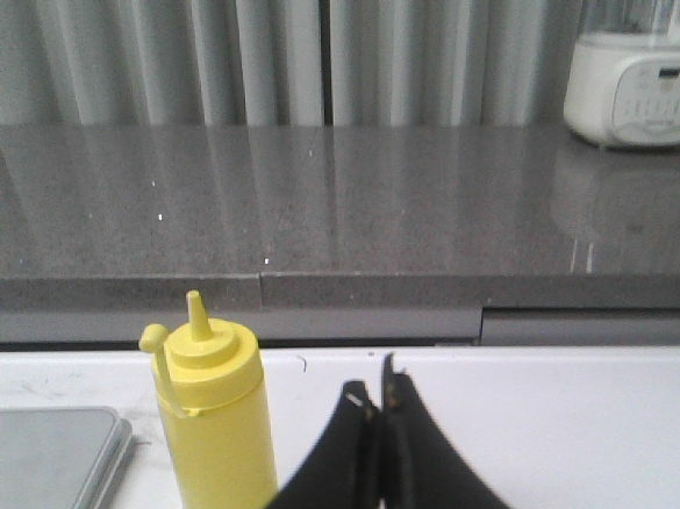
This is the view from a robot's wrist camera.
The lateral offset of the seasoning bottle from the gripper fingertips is 3.6 inches left.
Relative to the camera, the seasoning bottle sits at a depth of 12.9 inches.
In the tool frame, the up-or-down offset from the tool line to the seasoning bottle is 5.3 inches down.
